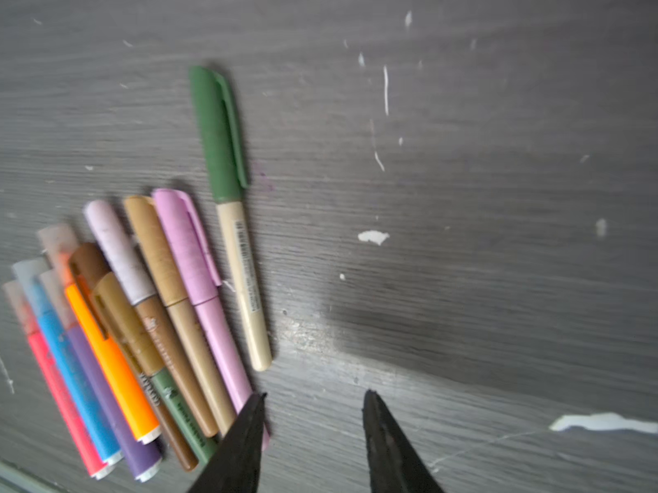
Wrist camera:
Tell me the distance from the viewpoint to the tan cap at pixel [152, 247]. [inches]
5.6 in

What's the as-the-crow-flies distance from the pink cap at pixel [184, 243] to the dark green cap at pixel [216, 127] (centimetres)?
5.6 cm

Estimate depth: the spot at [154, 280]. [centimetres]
14.4 cm

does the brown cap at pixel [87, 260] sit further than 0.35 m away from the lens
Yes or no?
No

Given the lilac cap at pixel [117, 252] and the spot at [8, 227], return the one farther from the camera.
The spot at [8, 227]

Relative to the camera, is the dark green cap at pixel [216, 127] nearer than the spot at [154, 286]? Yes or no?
Yes

